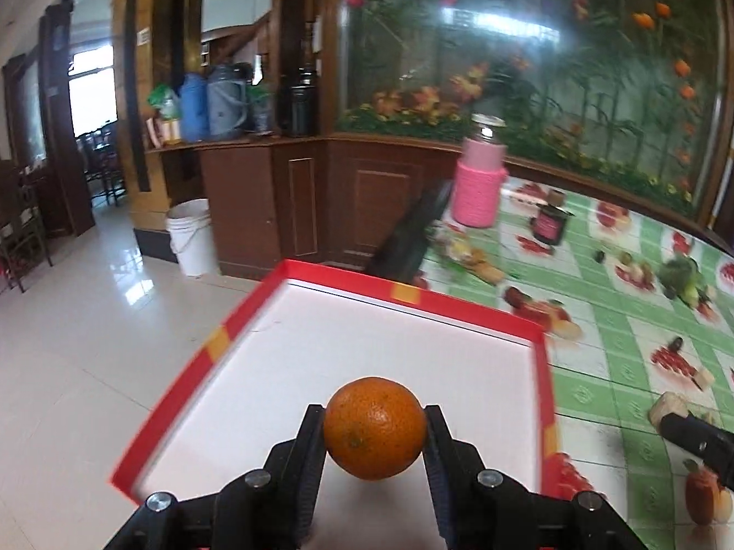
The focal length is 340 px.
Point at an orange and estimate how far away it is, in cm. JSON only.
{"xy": [376, 421], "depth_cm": 10.0}
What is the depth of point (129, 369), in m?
1.177
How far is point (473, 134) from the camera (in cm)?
44.5
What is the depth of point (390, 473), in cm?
10.4
